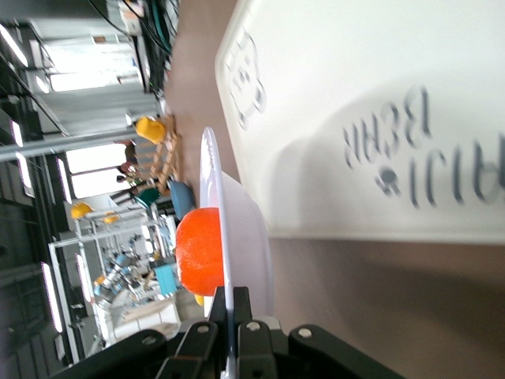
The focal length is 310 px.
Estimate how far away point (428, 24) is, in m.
0.159
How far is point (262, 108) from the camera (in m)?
0.365
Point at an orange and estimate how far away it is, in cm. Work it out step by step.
Pixel: (199, 252)
Opposite edges: (195, 209), (201, 296)
Apparent span = sqrt((201 - 195)^2 + (296 - 209)^2) = 87 px
Real span ≈ 6.0 cm
Distance = focal length * real span / apparent span = 310 * 6.0 / 87 = 21.4 cm
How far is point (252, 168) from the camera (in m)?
0.434
